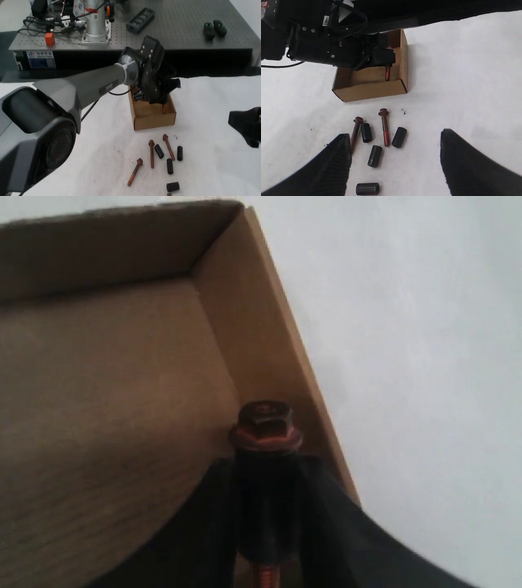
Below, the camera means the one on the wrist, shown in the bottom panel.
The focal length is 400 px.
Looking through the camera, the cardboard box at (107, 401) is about 15 centimetres away.
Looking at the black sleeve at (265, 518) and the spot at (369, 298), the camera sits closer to the black sleeve at (265, 518).
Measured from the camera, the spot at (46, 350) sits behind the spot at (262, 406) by 4 centimetres.
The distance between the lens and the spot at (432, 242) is 27 centimetres.
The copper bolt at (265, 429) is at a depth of 10 centimetres.
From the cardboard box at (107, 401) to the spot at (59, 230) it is 6 centimetres.
